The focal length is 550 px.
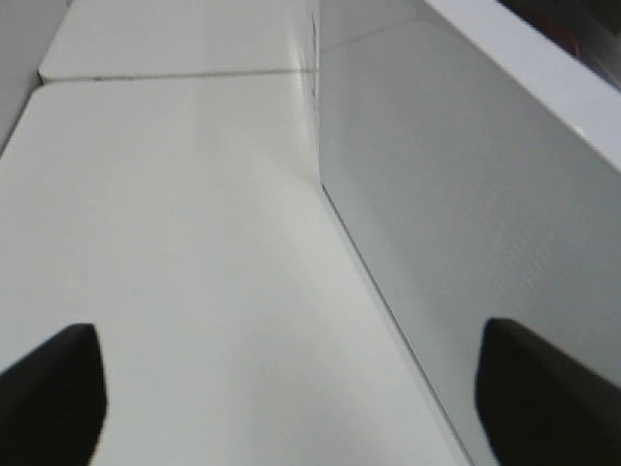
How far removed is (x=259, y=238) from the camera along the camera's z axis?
0.505 meters

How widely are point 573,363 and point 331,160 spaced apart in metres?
0.410

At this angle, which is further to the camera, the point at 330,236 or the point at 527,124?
the point at 330,236

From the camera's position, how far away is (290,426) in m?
0.388

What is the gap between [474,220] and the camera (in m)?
0.295

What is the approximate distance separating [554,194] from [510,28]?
0.275ft

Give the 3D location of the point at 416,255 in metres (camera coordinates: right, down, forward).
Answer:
(0.071, 0.015, 0.375)

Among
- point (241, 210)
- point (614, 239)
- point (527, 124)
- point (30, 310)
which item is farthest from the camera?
point (241, 210)

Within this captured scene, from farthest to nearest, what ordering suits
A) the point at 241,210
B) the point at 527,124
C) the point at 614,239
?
the point at 241,210 > the point at 527,124 > the point at 614,239

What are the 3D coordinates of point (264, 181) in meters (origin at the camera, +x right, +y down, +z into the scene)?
(-0.047, -0.052, 0.557)

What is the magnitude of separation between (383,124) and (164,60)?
445mm

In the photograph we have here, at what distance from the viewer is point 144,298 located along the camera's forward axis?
46.1cm

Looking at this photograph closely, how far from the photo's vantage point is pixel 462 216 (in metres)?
0.307

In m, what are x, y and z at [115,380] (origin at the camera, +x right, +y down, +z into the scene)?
(-0.144, 0.109, 0.411)

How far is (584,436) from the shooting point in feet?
0.280

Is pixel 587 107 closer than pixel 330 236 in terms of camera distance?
Yes

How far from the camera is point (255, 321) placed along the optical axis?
445 mm

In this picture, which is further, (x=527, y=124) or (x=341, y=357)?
(x=341, y=357)

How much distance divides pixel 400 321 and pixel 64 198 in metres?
0.346

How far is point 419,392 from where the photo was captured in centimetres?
40.5

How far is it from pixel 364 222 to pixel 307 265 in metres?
0.065

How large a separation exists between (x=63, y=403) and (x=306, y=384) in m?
0.322

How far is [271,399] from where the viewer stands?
15.79 inches
